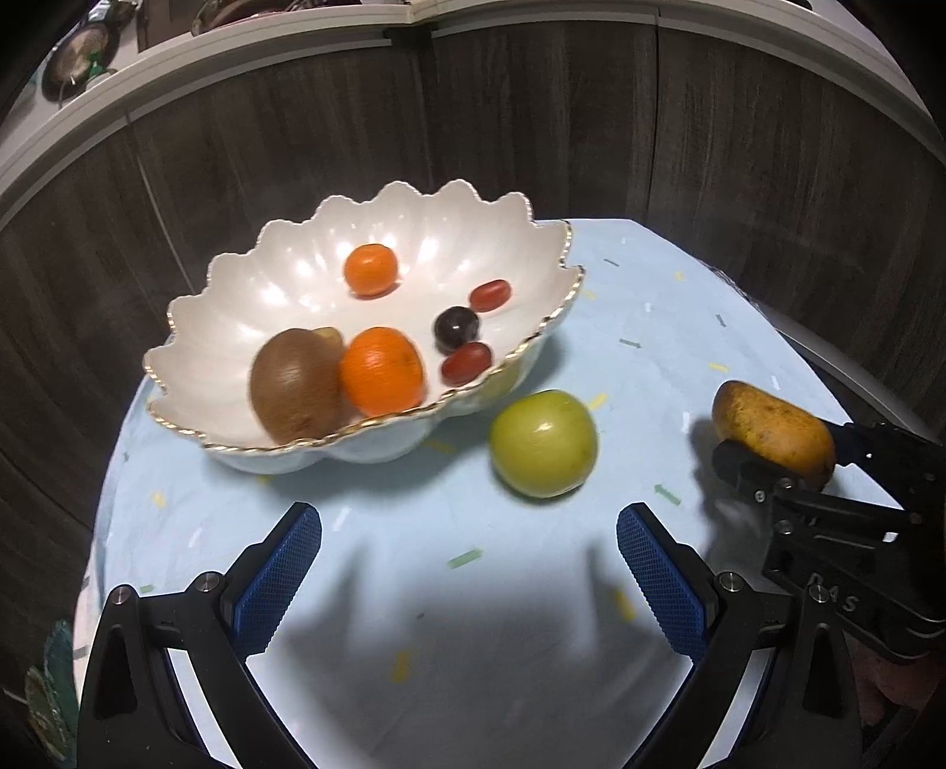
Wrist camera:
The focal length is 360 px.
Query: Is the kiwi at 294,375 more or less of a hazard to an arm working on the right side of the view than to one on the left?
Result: Less.
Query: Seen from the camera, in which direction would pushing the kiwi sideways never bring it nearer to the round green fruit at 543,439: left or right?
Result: Left.
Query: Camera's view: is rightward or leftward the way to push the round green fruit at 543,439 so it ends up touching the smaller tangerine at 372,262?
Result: Leftward.
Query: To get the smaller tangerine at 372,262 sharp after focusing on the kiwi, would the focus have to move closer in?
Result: No.
